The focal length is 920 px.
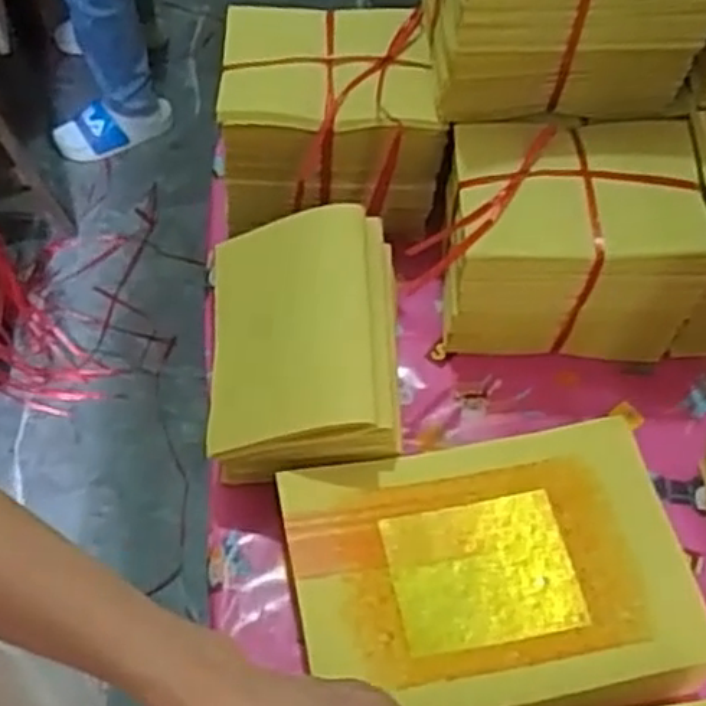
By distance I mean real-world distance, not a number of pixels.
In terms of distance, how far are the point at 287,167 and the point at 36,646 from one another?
40.8 centimetres

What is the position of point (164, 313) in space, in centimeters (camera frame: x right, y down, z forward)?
(-34.8, -7.3, 169.2)

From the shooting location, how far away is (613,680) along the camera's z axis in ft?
1.709

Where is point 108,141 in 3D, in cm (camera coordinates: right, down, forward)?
(-47.1, -40.7, 176.3)

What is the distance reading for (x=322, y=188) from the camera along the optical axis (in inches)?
27.77

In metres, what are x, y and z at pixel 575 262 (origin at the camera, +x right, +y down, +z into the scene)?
(0.141, -0.057, 0.597)

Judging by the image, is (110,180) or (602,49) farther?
(110,180)

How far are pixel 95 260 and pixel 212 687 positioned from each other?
4.580 ft

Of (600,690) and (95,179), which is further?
(95,179)

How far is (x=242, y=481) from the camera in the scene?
63.3 cm

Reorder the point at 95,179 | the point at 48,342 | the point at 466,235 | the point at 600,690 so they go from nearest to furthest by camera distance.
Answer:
1. the point at 600,690
2. the point at 466,235
3. the point at 48,342
4. the point at 95,179

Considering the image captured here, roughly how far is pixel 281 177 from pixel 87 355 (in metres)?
0.985

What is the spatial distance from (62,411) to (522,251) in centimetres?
109.6

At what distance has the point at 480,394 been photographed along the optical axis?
0.677 metres

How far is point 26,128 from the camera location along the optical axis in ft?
5.831

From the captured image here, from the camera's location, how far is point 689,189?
61.9 cm

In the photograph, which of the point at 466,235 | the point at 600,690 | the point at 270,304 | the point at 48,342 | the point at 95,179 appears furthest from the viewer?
the point at 95,179

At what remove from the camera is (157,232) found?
169.7 centimetres

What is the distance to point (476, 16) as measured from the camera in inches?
22.92

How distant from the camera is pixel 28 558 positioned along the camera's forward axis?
0.354 m

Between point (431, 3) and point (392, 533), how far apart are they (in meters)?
0.368

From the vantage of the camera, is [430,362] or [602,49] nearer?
[602,49]

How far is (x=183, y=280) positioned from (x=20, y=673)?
1.282m
